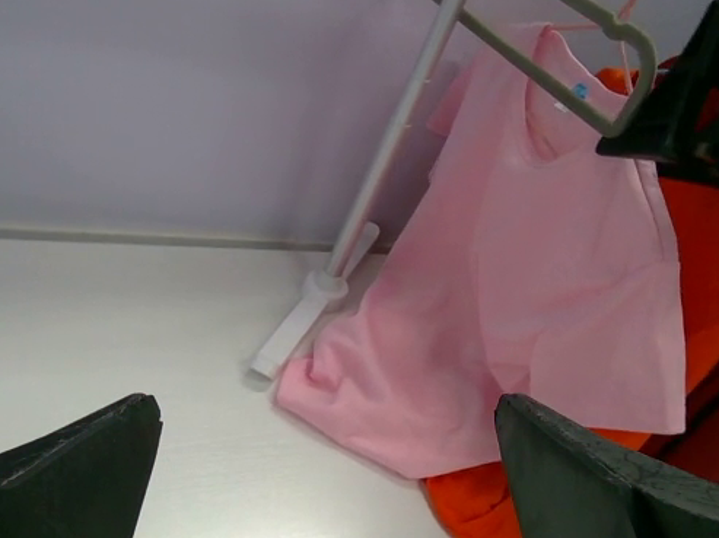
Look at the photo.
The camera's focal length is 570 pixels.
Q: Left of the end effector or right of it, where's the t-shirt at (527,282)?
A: Right
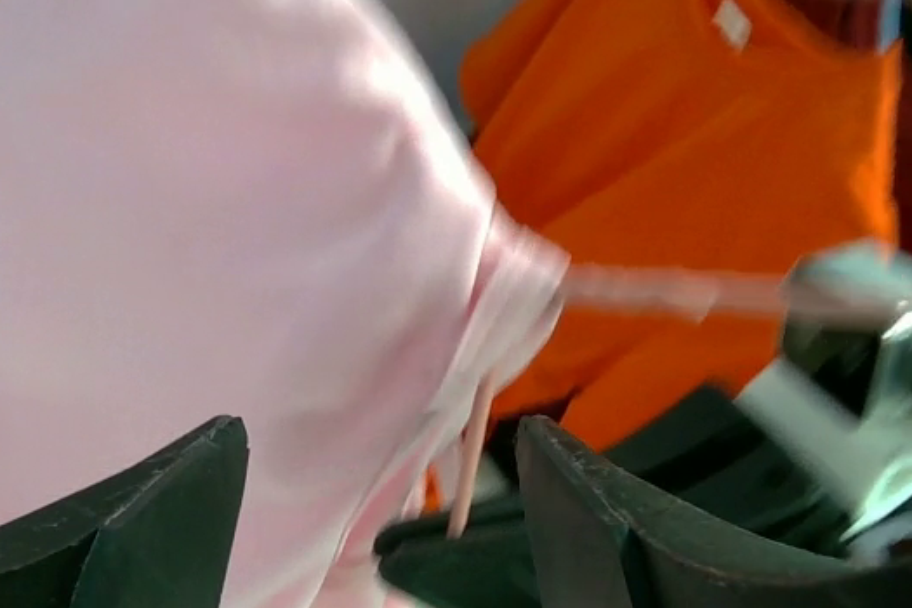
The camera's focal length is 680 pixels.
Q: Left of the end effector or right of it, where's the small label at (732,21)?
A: Right
